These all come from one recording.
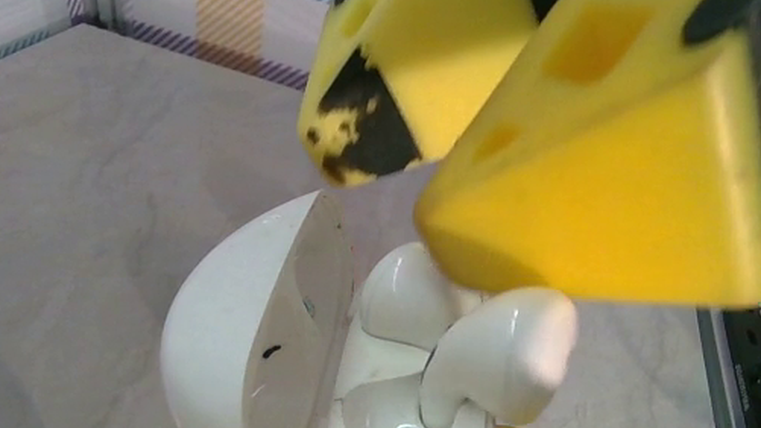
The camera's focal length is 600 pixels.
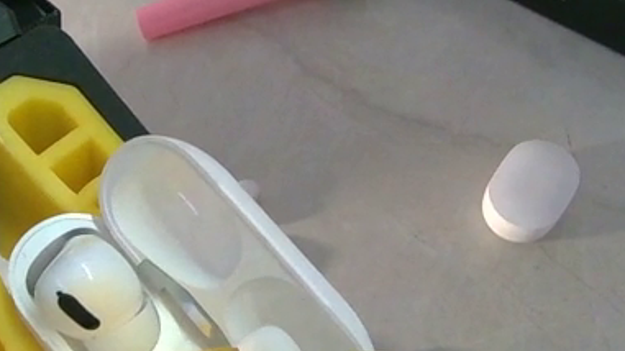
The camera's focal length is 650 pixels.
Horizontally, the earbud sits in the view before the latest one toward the right.
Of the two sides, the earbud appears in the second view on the left.
